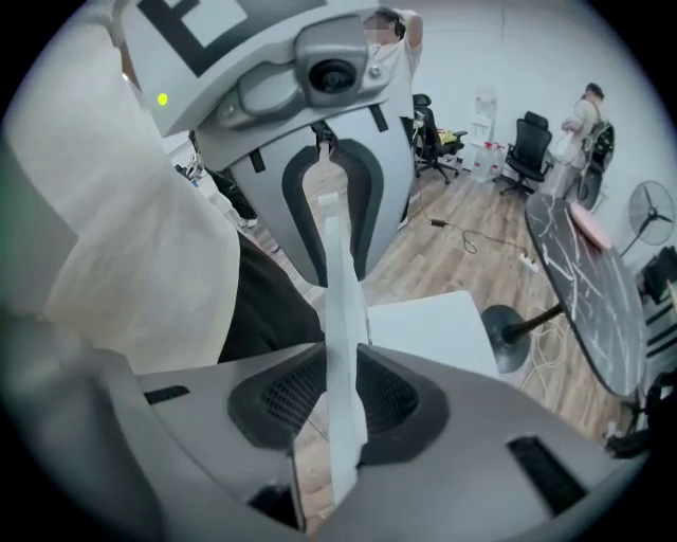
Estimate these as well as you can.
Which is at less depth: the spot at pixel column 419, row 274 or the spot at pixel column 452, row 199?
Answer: spot at pixel column 419, row 274
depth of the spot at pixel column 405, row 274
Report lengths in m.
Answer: 1.072
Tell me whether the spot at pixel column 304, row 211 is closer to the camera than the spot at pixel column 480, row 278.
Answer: yes
